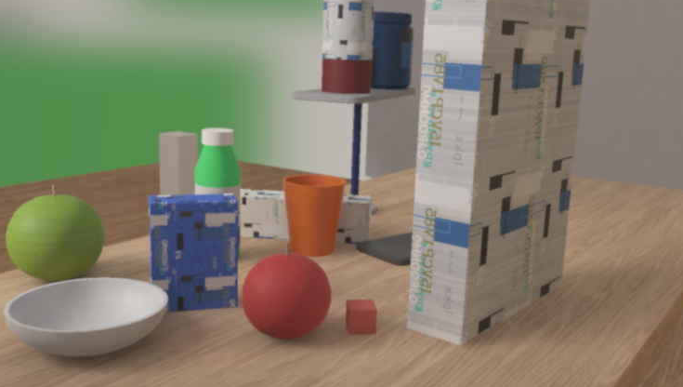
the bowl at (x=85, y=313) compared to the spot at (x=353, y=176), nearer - The bowl at (x=85, y=313)
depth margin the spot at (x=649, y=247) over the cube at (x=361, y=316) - 283 mm
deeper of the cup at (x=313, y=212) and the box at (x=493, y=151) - The cup
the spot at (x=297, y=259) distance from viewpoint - 560 mm
